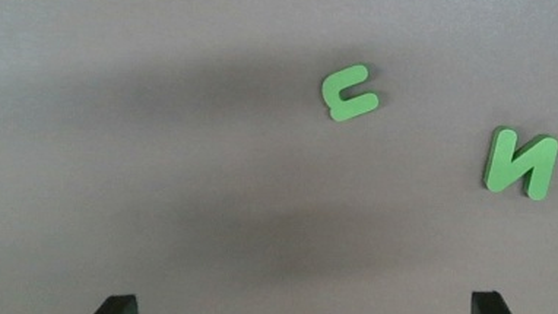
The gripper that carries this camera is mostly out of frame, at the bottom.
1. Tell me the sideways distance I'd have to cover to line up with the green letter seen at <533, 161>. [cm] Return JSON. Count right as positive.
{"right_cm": 10.4}
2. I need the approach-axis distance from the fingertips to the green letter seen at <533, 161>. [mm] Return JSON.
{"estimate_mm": 110}
